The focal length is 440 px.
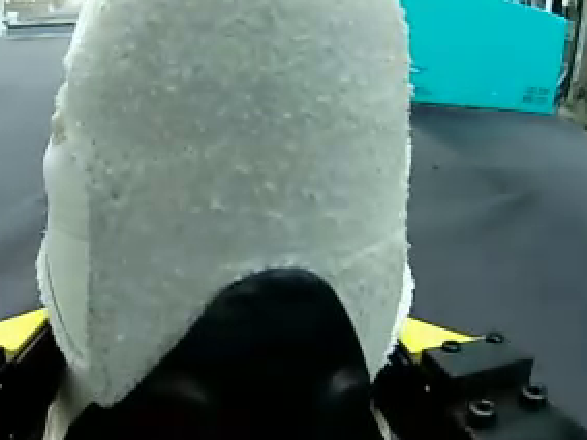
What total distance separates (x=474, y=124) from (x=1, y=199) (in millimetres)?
423

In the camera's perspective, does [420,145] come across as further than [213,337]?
Yes

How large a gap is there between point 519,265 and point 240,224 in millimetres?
187

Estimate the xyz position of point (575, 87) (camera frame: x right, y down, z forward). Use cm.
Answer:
(224.6, -89.8, 275.5)

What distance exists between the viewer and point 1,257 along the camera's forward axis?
0.152 meters

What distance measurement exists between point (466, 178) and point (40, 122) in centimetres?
32.5

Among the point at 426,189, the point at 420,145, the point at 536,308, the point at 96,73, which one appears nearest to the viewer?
the point at 96,73

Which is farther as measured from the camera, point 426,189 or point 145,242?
point 426,189

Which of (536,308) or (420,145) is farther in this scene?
(420,145)

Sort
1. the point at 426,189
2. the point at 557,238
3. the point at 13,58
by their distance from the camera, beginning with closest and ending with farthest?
the point at 557,238
the point at 426,189
the point at 13,58

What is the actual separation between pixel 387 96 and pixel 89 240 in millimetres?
50

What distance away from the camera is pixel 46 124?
11.52 inches

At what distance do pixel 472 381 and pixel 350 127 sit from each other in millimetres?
53

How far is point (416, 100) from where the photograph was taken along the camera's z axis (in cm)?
46.9

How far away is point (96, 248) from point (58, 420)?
0.057m

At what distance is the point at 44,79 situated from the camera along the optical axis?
0.417m

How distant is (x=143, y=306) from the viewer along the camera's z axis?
6.2cm

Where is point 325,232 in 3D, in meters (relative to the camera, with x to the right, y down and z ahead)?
(0.005, 0.002, 0.066)

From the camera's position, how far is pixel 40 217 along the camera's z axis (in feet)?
0.597

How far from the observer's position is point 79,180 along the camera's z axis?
0.059m

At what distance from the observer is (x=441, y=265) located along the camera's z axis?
0.644 feet

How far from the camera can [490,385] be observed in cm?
7.5

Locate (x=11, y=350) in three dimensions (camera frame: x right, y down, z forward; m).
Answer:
(-0.055, 0.029, 0.072)
